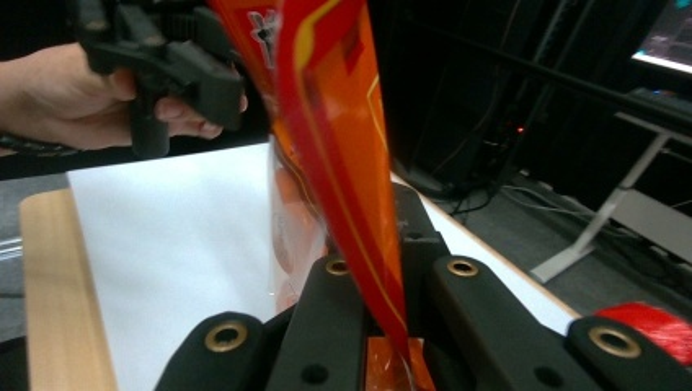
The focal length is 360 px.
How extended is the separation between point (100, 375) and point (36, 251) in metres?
0.20

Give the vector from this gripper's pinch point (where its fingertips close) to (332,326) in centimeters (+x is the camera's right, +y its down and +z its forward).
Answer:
(-1.1, 1.5, -5.5)

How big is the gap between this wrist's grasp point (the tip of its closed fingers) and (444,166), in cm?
168.7

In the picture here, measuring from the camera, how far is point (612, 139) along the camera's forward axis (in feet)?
5.99

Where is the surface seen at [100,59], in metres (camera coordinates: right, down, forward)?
(-0.110, -0.061, 0.158)

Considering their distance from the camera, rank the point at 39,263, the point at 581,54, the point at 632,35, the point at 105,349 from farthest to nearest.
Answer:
the point at 581,54 → the point at 632,35 → the point at 39,263 → the point at 105,349

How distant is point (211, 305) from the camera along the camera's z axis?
15.38 inches

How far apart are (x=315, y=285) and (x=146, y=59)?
0.14 m

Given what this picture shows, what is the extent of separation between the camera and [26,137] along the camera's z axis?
25.8cm

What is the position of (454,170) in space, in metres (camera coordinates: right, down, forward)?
(0.536, -0.122, 1.738)

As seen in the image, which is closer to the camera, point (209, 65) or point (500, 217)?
point (209, 65)

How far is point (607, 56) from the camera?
68.71 inches

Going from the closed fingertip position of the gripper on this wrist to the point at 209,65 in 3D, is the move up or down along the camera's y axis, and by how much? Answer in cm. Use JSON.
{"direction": "up", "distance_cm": 6.0}

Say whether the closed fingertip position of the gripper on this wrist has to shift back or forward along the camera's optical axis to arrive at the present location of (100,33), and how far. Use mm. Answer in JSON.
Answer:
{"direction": "forward", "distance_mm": 45}

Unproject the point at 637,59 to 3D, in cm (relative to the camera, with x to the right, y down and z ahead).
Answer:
(108.5, -50.5, 130.9)

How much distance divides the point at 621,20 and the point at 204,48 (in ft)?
7.05

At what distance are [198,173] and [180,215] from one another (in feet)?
0.36

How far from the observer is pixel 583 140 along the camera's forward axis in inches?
76.21

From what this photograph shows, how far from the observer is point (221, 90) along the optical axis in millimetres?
146

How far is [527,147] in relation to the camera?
7.213 ft

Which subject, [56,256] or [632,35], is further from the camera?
[632,35]

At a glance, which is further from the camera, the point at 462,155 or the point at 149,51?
the point at 462,155

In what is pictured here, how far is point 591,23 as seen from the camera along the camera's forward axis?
175.3cm

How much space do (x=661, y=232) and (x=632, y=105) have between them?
799 millimetres

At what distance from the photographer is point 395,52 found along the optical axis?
1.57 metres

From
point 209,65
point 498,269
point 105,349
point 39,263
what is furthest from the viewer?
point 498,269

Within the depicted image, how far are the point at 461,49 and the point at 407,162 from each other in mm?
575
